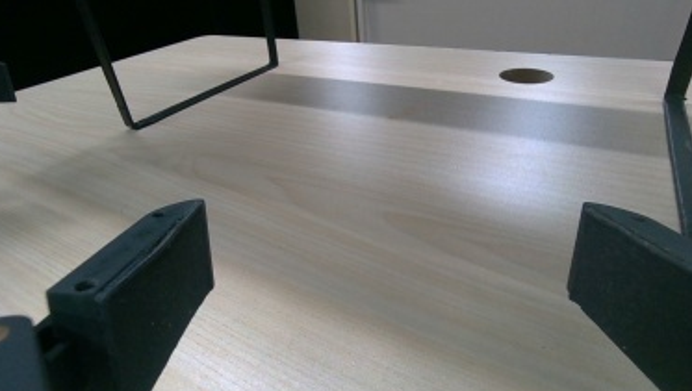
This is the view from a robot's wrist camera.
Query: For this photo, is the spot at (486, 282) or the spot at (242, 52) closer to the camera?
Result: The closer one is the spot at (486, 282).
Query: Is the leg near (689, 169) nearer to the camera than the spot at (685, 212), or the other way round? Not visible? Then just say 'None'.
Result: Closer: the spot at (685, 212)
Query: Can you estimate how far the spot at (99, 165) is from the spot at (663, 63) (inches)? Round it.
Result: approx 18in
